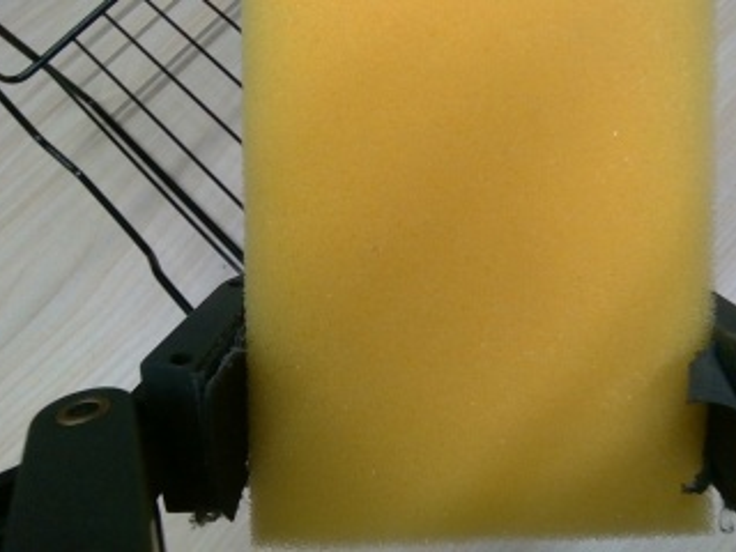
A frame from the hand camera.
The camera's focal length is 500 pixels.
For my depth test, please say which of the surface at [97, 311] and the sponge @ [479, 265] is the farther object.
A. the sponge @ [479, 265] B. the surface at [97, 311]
B.
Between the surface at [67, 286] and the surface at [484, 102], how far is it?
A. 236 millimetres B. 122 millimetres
A.
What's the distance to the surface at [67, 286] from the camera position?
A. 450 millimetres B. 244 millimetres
B.
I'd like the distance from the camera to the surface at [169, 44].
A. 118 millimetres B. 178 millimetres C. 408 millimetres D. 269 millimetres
D.
